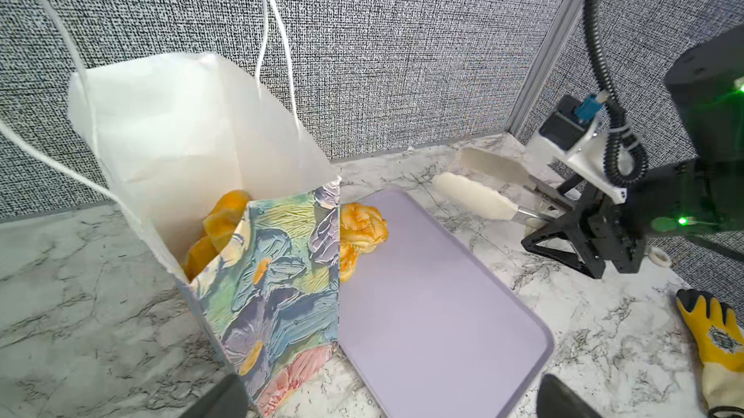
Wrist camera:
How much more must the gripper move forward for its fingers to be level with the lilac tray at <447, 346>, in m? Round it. 0.23 metres
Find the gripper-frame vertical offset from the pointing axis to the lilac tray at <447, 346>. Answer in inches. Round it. 9 inches down
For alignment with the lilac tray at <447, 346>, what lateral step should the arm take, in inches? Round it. 3 inches to the right
